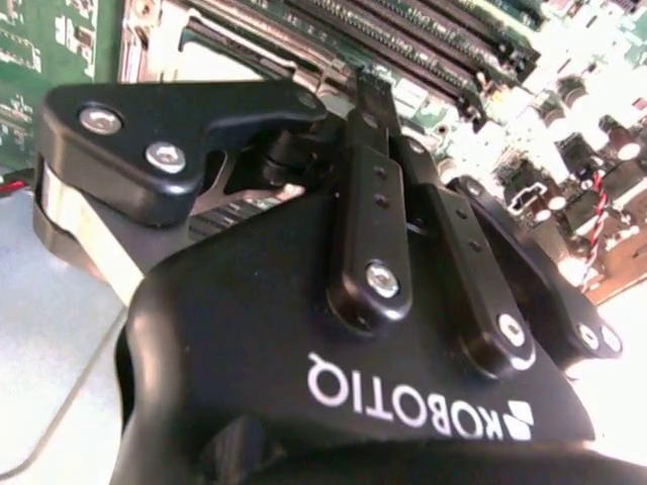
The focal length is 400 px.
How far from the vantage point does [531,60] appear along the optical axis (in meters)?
0.129

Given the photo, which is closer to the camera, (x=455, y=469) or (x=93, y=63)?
(x=455, y=469)

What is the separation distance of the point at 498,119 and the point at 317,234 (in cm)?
9.2

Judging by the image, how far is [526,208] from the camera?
6.21 inches

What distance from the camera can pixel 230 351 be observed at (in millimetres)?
62

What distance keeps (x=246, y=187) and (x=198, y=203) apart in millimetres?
19

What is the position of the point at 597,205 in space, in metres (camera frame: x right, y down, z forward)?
(0.101, -0.011, 0.145)

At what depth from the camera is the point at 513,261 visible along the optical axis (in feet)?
0.392

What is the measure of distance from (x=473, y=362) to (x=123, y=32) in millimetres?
154

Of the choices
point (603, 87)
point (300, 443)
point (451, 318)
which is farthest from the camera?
point (603, 87)

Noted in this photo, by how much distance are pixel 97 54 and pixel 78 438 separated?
0.152m

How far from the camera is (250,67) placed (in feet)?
0.466

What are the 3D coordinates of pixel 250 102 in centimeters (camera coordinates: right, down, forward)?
(-2.1, -3.8, 11.4)

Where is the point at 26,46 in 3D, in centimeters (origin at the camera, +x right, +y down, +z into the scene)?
(-11.2, -7.2, 15.1)

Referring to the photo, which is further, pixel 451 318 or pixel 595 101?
pixel 595 101

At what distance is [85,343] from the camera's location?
0.621 feet

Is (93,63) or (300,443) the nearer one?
(300,443)

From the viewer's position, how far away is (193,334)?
6.2cm

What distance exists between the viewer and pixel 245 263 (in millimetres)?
76

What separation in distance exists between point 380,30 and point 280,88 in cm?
3.8

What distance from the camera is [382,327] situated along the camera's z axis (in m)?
0.074

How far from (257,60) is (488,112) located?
0.084 meters

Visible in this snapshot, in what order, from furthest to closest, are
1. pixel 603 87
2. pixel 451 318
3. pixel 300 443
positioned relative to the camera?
pixel 603 87 > pixel 451 318 > pixel 300 443
